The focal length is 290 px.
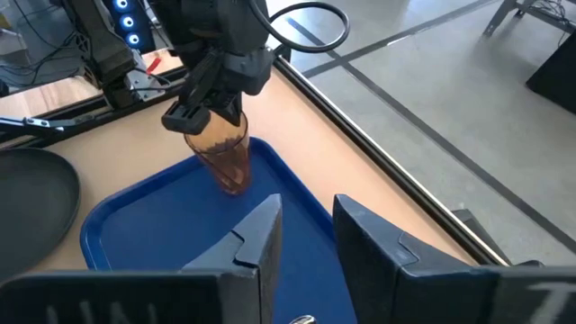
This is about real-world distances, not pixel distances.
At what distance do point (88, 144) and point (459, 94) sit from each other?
7.417ft

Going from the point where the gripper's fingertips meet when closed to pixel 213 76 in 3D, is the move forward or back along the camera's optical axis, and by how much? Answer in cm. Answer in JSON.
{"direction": "forward", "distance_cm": 24.6}

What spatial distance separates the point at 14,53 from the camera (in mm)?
2001

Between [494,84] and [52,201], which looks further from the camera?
[494,84]

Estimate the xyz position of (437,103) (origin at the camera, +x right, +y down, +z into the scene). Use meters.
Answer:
(1.044, -0.395, 2.014)

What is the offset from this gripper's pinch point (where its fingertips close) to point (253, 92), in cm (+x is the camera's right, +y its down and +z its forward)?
(-5.4, -10.4, 25.3)

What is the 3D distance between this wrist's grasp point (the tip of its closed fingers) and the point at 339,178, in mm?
474

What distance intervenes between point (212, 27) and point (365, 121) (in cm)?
170.7

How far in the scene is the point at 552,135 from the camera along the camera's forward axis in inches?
74.43

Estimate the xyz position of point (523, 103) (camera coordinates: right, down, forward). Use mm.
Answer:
(1689, -413, 2062)

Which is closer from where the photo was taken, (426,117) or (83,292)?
(83,292)

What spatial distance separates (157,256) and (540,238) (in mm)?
1813

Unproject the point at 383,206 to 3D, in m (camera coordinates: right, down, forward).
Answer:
(0.178, 0.085, 0.540)

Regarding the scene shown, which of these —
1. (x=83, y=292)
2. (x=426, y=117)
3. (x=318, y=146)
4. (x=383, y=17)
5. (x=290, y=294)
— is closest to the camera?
(x=83, y=292)

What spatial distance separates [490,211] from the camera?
1.536m

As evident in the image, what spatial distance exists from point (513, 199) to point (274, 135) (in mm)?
1622

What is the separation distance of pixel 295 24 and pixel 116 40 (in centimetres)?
227.7

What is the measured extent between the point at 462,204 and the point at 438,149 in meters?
0.375

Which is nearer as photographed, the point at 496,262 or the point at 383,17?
the point at 496,262

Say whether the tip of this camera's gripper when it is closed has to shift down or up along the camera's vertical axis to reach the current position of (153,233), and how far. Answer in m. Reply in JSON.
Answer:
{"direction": "down", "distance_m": 0.109}

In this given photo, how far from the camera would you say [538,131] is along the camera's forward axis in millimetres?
1907

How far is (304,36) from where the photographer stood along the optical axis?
2438 millimetres

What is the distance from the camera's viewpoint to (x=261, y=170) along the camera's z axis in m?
0.585

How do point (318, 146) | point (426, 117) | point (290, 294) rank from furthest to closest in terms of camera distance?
point (426, 117), point (318, 146), point (290, 294)

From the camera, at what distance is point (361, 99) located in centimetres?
200.3

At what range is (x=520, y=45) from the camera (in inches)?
96.85

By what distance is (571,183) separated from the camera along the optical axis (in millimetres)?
1674
